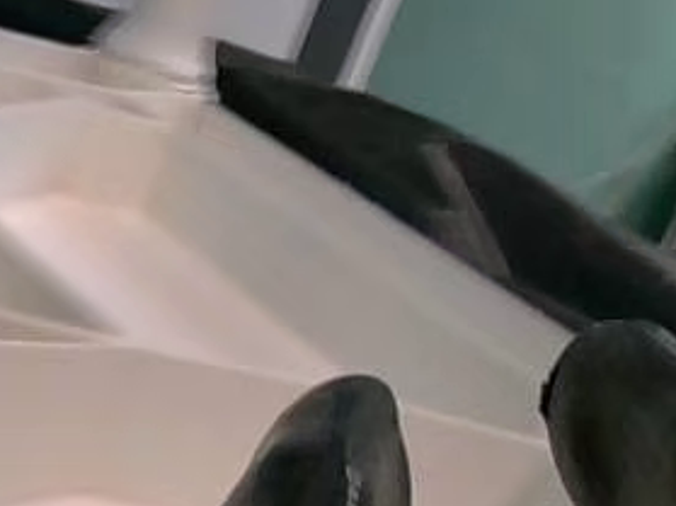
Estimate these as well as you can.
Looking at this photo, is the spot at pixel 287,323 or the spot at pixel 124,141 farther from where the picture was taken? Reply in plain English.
I think the spot at pixel 124,141.
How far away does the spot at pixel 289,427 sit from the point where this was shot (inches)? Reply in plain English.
Roughly 3.4 inches.
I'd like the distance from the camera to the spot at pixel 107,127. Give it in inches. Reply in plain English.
Maybe 14.8 inches.
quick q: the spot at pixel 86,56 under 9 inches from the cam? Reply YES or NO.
NO
